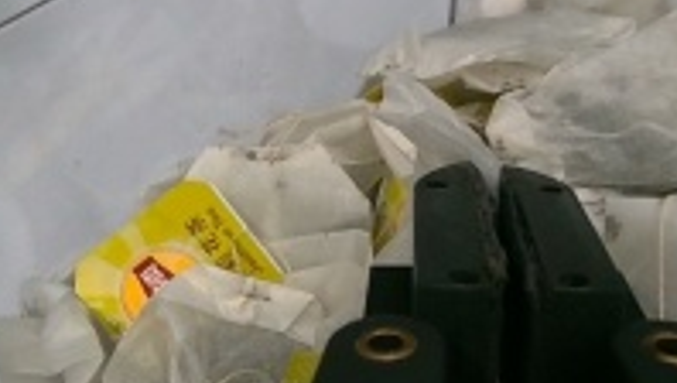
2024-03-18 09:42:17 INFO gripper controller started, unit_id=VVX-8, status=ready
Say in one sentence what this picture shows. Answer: A black two-jawed gripper is held over a pile of whitish, paper-like bags with a yellow printed tag among them.
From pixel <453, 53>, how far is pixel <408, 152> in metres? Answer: 0.030 meters.
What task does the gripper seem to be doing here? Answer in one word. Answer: Picking
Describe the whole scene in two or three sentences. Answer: Many crumpled, off-white bags that look like tea bags are heaped on a pale, smooth surface. A yellow tag with dark lettering and an orange and red logo lies among them on the left. The black jaws of a gripper reach in from the bottom right, close together.
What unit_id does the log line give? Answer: The unit_id in the log line is VVX-8.
